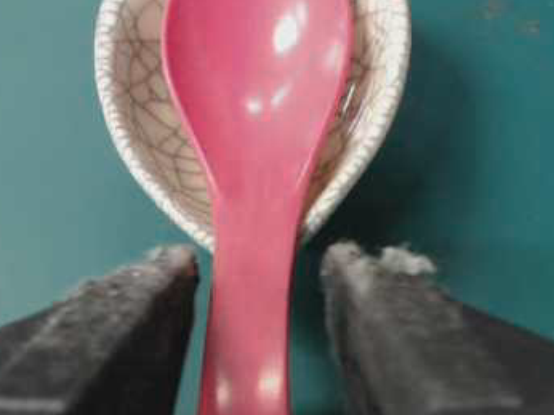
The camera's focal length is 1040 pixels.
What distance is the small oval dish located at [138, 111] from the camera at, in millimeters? 213 millimeters
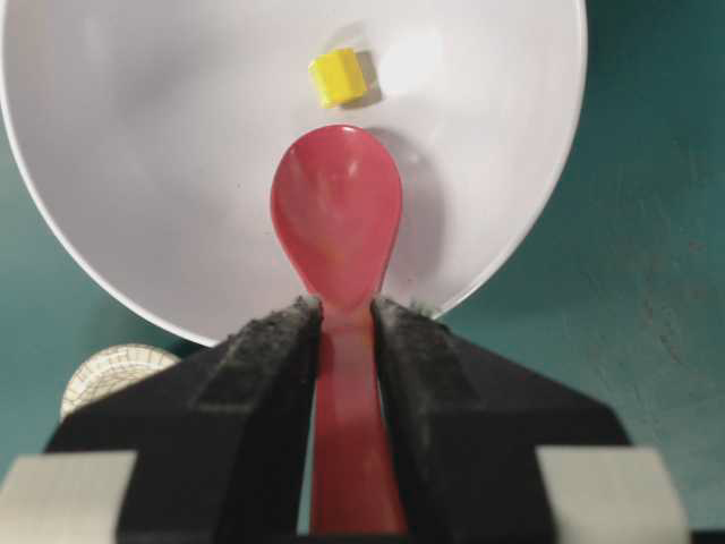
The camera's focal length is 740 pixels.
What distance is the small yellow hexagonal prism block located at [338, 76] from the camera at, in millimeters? 221 millimeters
